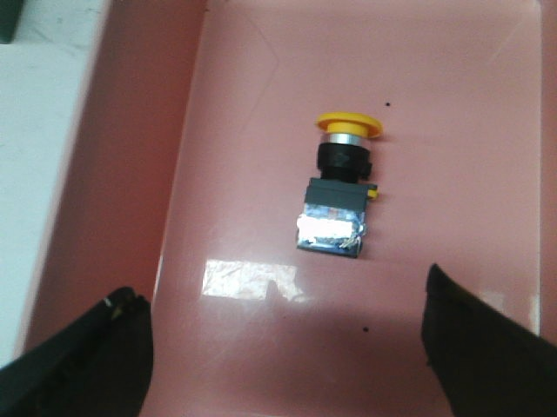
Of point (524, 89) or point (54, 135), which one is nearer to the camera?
point (524, 89)

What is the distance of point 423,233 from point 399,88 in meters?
0.094

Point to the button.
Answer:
(341, 195)

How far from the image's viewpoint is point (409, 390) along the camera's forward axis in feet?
0.774

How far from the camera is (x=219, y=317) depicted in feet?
0.838

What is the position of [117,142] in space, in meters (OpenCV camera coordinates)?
(-0.077, -0.028, 0.210)

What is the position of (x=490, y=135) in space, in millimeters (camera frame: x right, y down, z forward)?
(130, -38, 263)

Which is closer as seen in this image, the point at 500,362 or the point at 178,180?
the point at 500,362

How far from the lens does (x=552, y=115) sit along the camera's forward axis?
0.793 feet

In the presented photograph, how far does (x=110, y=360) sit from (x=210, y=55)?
240mm

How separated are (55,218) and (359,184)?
0.149 m

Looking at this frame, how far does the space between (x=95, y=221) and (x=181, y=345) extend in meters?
0.098

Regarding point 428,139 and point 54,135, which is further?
point 54,135

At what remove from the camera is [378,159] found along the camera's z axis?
0.268 meters

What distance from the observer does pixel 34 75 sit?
0.308 metres

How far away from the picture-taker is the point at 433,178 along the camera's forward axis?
0.856ft

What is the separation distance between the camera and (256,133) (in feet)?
0.914

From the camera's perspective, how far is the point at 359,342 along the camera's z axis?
245 mm
